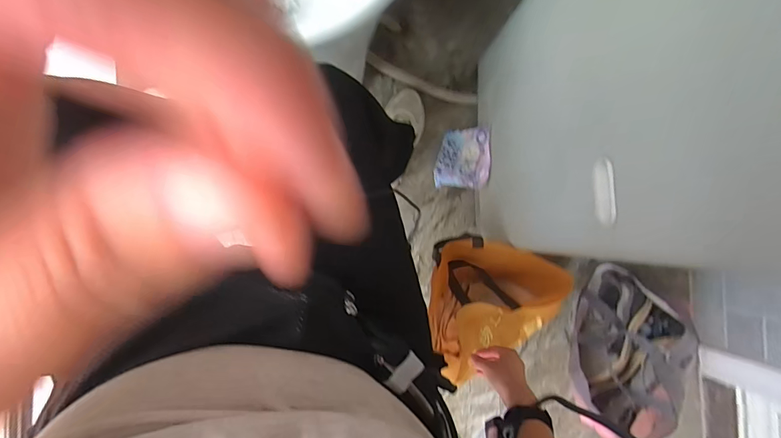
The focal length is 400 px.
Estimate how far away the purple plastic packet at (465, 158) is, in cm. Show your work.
Edge pixels: (469, 128), (469, 189)
Real size ≈ 15.6 cm
Apparent size = 189 - 128 = 61 px
Depth = focal length * real size / apparent size = 400 * 15.6 / 61 = 102.3 cm
